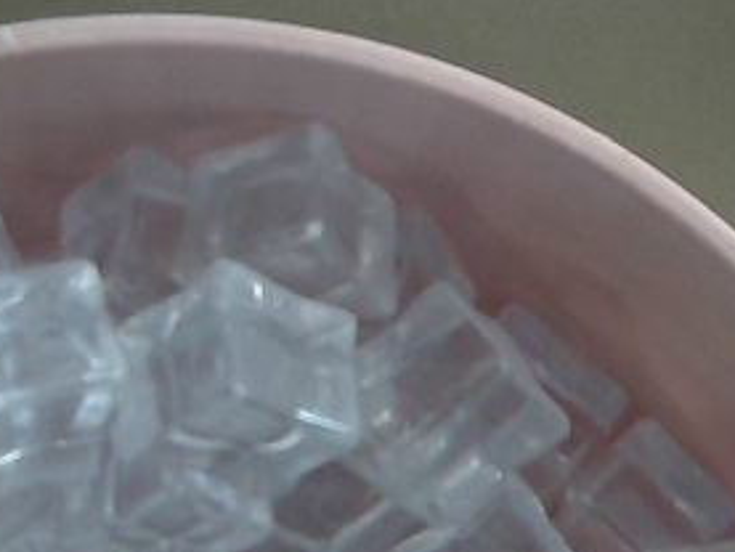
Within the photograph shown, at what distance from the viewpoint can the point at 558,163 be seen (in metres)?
0.15

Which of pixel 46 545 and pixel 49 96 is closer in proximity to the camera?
pixel 49 96

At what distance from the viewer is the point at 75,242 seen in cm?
17.2

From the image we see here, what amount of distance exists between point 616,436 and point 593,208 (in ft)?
0.16

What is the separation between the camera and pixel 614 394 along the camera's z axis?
7.28 inches

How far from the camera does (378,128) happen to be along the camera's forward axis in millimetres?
155

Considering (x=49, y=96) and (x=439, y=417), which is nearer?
(x=49, y=96)

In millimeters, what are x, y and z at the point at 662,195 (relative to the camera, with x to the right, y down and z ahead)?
(35, -9, 142)

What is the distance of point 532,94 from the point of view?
245 mm

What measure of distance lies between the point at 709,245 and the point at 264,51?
5.7 cm

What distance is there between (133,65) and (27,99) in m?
0.01

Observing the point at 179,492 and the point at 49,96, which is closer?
the point at 49,96

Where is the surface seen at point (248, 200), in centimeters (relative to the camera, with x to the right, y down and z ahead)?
(-1.6, -1.0, 16.5)

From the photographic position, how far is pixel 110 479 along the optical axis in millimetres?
170

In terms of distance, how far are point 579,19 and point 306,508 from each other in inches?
4.77

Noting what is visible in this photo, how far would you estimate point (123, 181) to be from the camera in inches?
6.55

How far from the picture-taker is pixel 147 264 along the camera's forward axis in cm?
17.0

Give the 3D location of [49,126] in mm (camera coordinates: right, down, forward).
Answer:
(-40, -19, 157)

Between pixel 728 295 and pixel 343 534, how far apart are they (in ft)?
0.21

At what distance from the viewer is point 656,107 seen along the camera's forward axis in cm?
24.6

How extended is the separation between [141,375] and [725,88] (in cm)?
14.1
